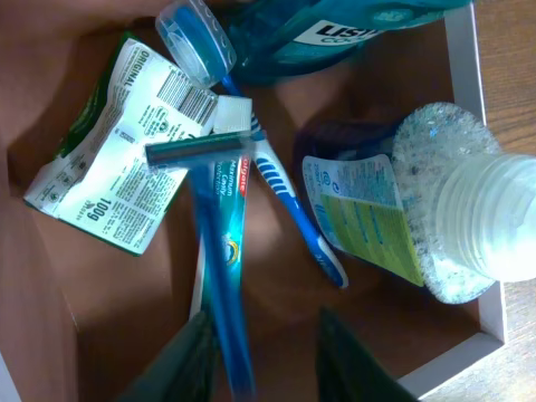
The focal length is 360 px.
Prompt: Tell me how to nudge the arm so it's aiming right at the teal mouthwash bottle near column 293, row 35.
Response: 10 mm to the right and 69 mm up.

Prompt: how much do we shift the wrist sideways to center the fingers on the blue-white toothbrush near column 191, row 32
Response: Best guess: 33 mm to the left.

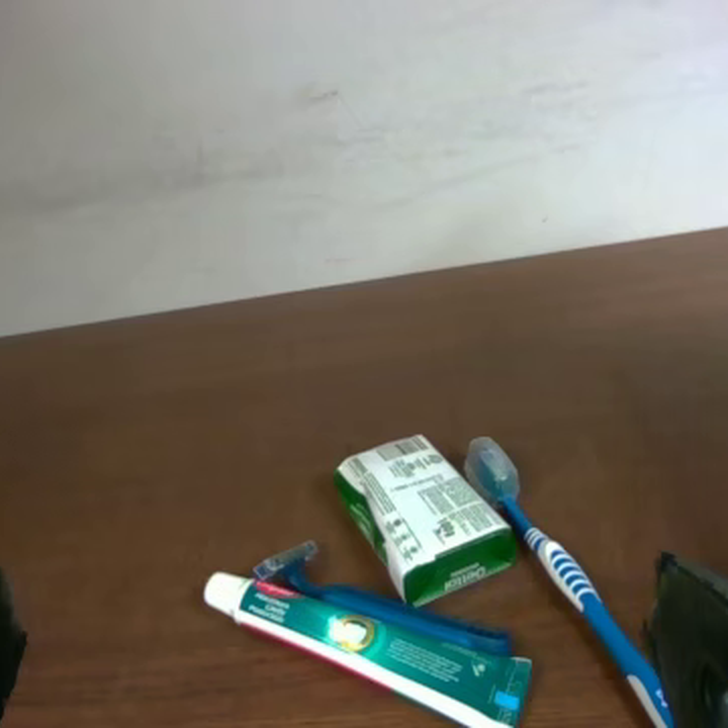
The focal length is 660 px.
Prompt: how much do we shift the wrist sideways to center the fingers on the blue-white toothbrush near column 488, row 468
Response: Best guess: 77 mm to the right.

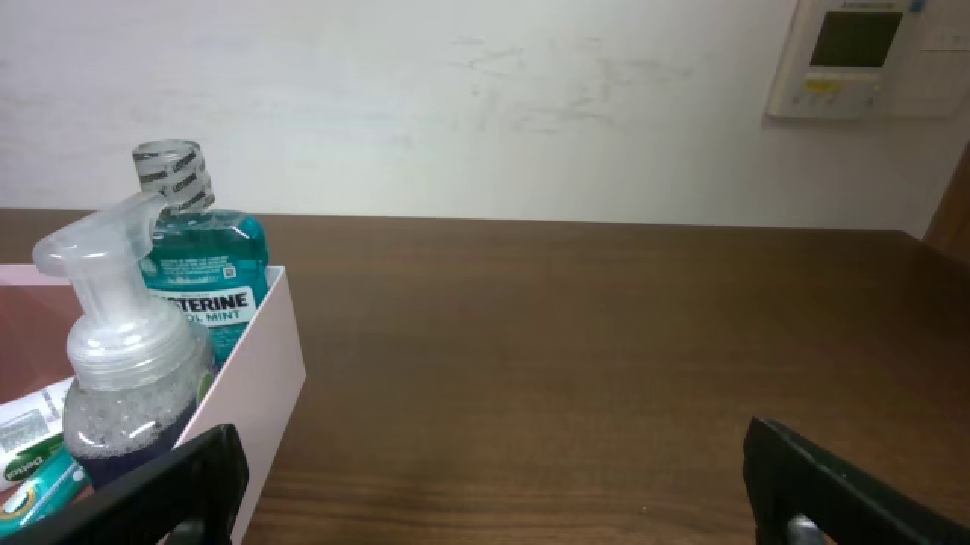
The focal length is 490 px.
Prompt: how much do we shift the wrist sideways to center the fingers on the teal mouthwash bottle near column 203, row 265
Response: Best guess: 159 mm to the left.

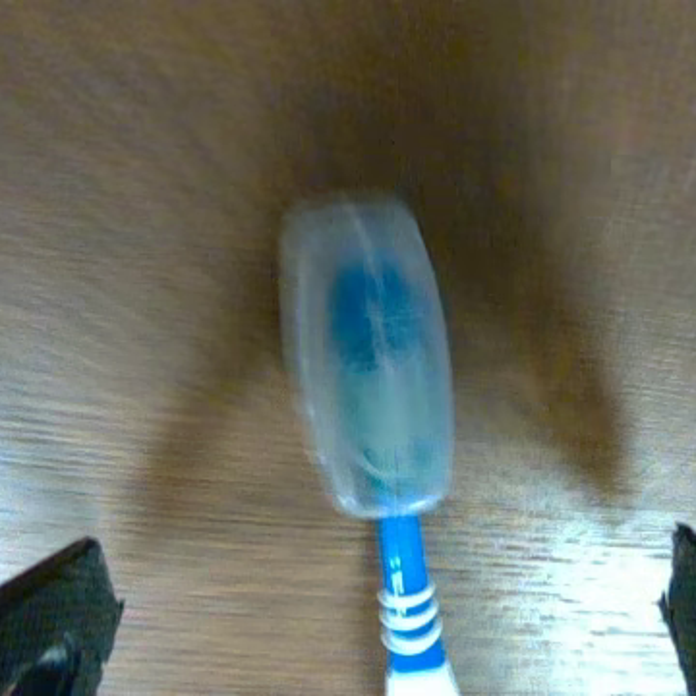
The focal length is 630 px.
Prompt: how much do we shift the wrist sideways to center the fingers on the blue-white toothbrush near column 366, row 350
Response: Best guess: 3 mm to the left.

